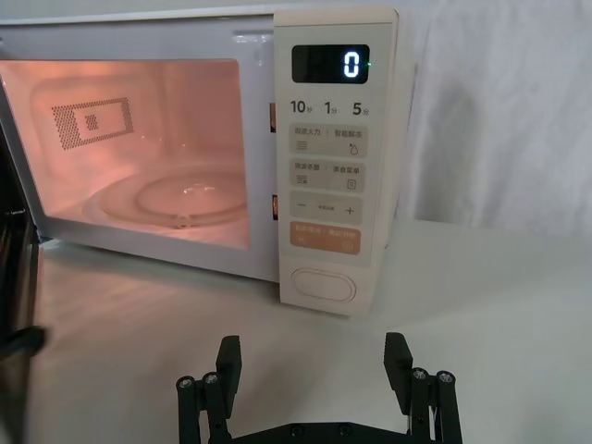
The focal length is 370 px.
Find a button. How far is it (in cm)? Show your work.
Pixel: (319, 284)
Edge pixels: (292, 279), (355, 290)
Size in pixels = √((355 - 292)² + (290 - 279)²) = 64 px
Actual size ≈ 5.6 cm
Depth = focal length · actual size / size in pixels = 370 · 5.6 / 64 = 32.4 cm
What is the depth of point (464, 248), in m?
0.462
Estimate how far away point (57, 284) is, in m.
0.389
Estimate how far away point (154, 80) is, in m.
0.592
